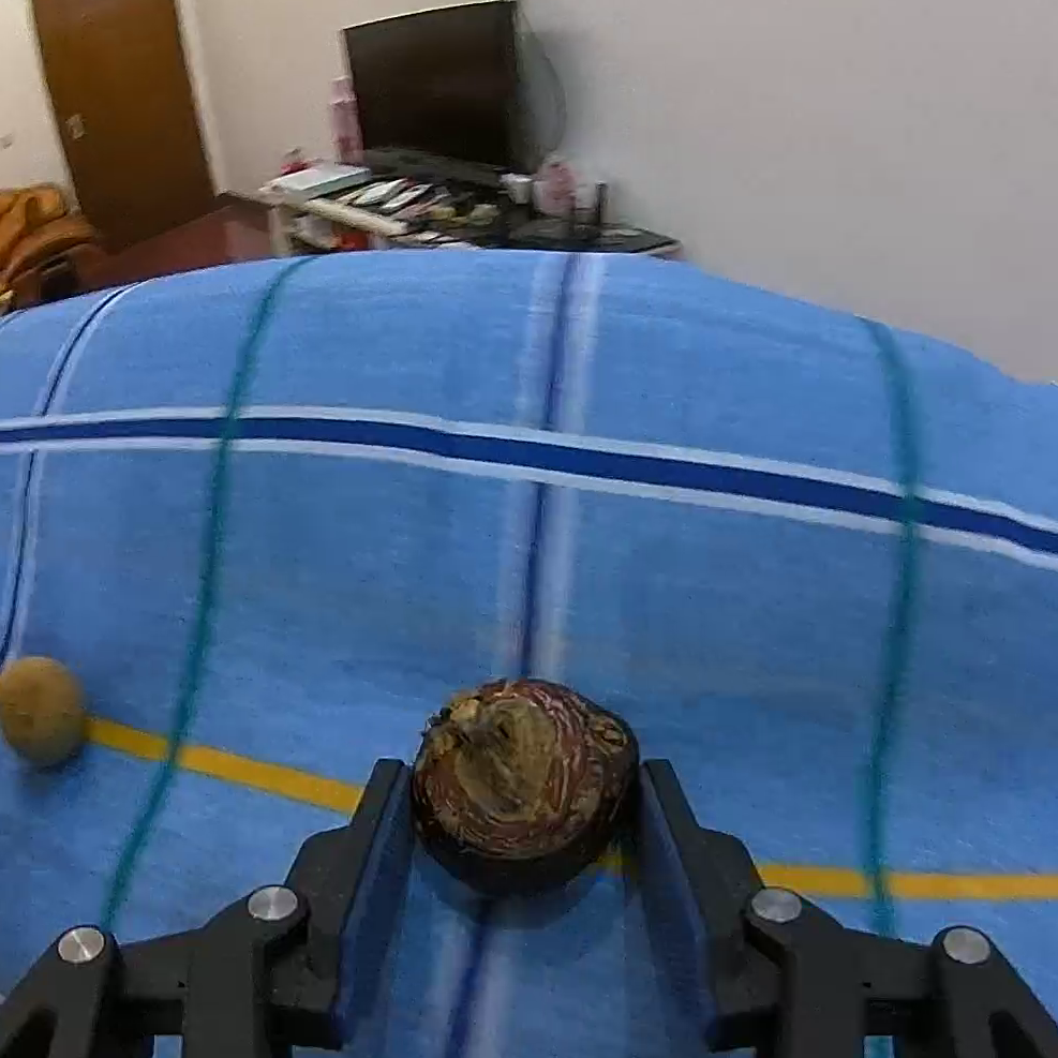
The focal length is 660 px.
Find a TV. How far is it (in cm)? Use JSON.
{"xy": [435, 75], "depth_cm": 124.8}
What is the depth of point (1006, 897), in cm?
10.4
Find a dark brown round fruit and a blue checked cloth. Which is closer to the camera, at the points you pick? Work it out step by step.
Dark brown round fruit: pixel (524, 772), depth: about 10.3 cm
Blue checked cloth: pixel (620, 477), depth: about 13.1 cm
Compare the depths: 10.3 < 13.1
Closer to the camera: dark brown round fruit
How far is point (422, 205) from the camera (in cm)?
138.0
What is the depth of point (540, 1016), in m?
0.10
